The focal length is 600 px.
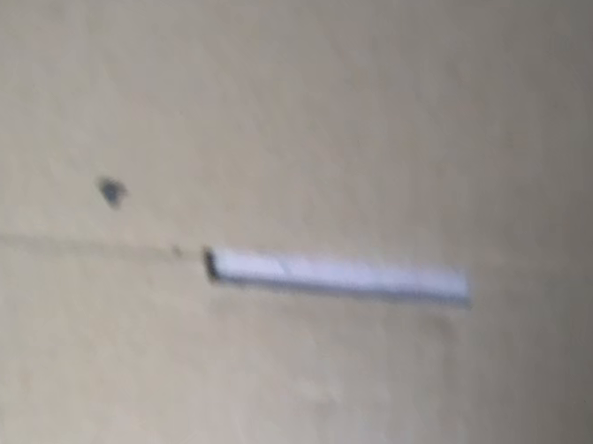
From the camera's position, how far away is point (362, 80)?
3.17 inches

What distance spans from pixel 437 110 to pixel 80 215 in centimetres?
5.9

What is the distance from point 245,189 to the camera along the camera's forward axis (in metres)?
0.091

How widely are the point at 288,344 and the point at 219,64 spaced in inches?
1.47

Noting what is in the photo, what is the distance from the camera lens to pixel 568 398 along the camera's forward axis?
0.234 ft

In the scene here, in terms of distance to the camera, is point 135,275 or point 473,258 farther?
point 135,275

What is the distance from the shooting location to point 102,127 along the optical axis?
0.101 meters

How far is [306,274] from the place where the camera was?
8.8cm

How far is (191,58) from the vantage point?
92 mm

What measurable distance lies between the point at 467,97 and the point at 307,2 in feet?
0.077

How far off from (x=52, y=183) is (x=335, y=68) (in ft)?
0.165

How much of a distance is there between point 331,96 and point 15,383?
7.7 centimetres

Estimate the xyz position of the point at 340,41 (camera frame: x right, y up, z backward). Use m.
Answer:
(0.007, 0.021, -0.081)

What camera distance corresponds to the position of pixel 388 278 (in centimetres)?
8.2

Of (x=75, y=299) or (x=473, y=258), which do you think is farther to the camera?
(x=75, y=299)

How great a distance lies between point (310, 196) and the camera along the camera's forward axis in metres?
0.086

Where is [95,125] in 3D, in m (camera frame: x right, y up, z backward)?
(-0.028, 0.012, -0.102)

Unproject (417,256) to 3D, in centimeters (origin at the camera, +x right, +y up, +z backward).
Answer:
(1.7, -0.4, -7.9)

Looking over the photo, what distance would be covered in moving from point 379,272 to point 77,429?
0.211 feet

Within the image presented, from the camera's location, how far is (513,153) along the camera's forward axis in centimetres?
7.2
